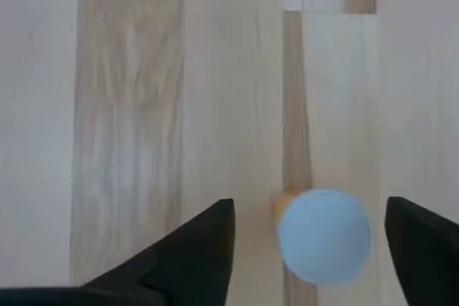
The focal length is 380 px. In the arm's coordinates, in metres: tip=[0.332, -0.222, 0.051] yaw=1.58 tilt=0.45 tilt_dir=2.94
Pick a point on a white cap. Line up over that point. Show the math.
White cap: pixel (326, 238)
Where the gripper would land: (310, 215)
Offset right in the image ≈ 0.003 m
Offset up in the image ≈ -0.006 m
Image right, in the arm's axes = (cos(yaw), sin(yaw)) = (cos(1.58), sin(1.58)) = (-0.009, 1.000)
Image up, in the arm's axes = (-sin(yaw), cos(yaw)) = (-1.000, -0.009)
Move = offset right × image right + offset up × image up = 0.003 × (-0.009, 1.000) + (-0.006) × (-1.000, -0.009) = (0.006, 0.003) m
Goal = tip + move = (0.332, -0.222) + (0.006, 0.003) = (0.338, -0.219) m
Distance to move = √(0.006² + 0.003²) = 0.007 m
Already lined up (within 0.02 m)? 0.007 < 0.02, so yes
